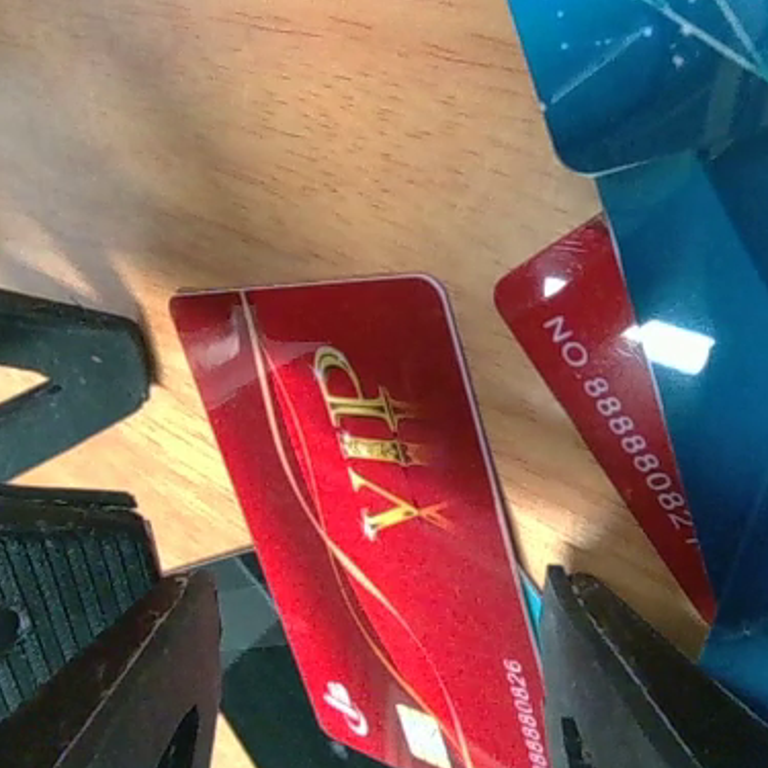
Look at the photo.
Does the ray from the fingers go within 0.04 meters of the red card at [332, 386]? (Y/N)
Y

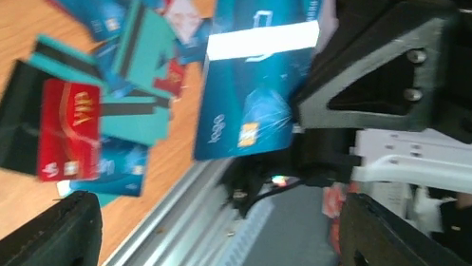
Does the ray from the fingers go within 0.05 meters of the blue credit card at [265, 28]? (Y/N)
Y

